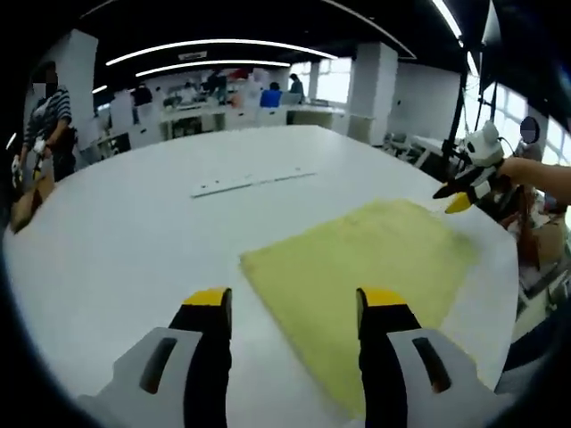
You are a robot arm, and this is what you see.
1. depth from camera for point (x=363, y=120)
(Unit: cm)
About 347.5 centimetres.
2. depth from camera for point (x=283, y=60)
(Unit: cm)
About 491.0 centimetres.
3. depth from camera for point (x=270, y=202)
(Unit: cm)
About 33.8 centimetres.
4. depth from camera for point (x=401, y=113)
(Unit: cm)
About 364.9 centimetres.
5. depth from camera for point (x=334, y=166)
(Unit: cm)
About 51.7 centimetres.
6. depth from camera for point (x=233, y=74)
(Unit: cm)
About 469.3 centimetres.
